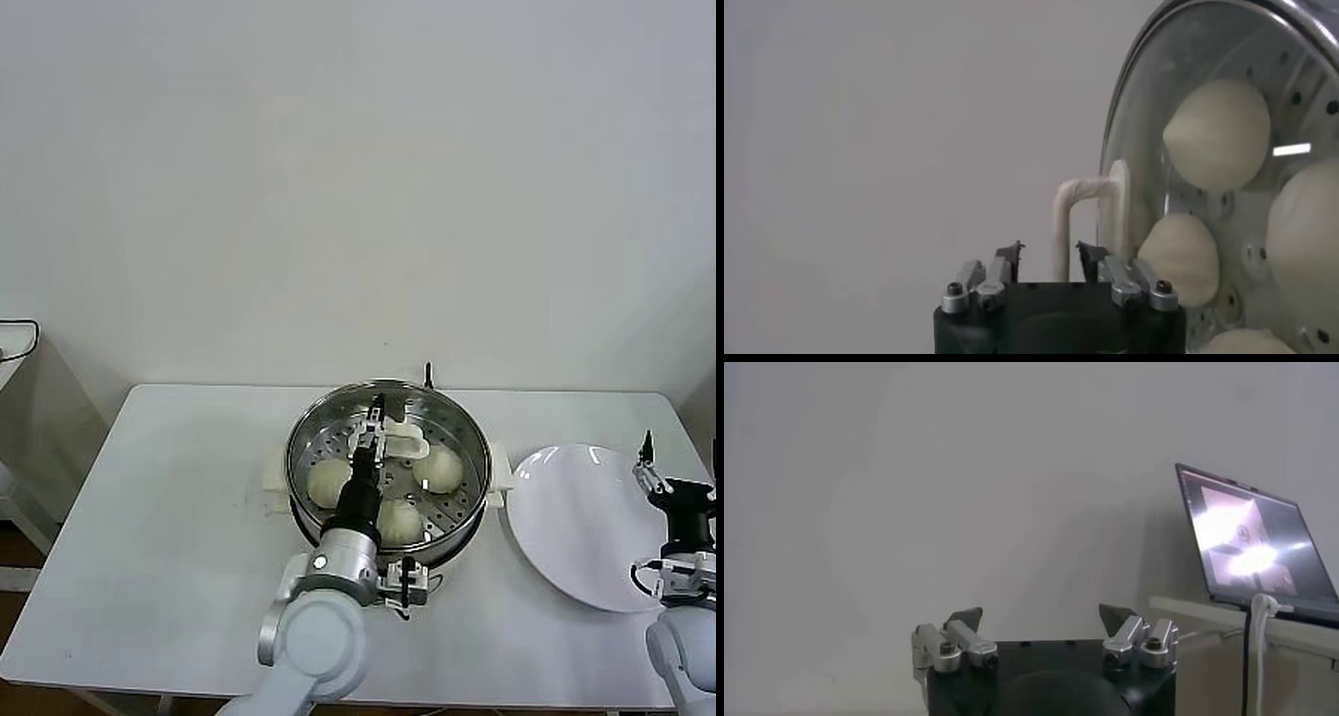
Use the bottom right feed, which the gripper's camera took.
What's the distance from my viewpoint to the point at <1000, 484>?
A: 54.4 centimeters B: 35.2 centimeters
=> A
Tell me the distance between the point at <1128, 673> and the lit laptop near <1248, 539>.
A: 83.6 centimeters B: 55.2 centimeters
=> B
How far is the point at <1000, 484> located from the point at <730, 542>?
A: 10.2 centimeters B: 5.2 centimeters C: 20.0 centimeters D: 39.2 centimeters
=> D
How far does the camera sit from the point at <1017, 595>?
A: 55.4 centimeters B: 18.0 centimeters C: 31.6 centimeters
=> A
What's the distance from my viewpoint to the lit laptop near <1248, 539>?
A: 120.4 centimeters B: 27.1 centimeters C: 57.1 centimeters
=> C
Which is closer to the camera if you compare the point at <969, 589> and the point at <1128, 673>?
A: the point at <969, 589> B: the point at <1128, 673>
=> B
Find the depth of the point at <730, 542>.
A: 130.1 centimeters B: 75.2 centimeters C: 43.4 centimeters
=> C
